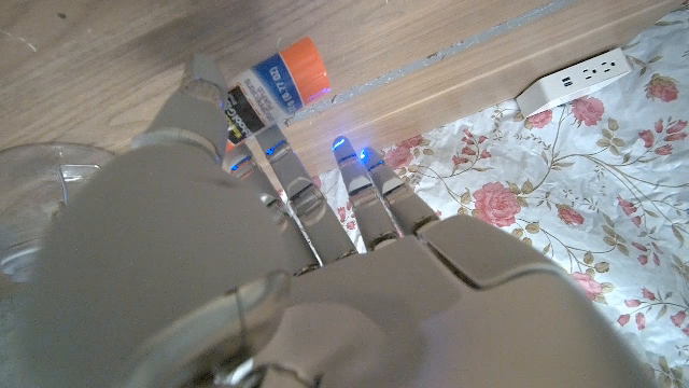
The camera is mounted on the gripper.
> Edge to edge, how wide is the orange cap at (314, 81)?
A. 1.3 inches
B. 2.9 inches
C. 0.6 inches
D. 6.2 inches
C.
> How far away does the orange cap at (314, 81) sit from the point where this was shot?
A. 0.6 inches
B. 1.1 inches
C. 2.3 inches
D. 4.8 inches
D.
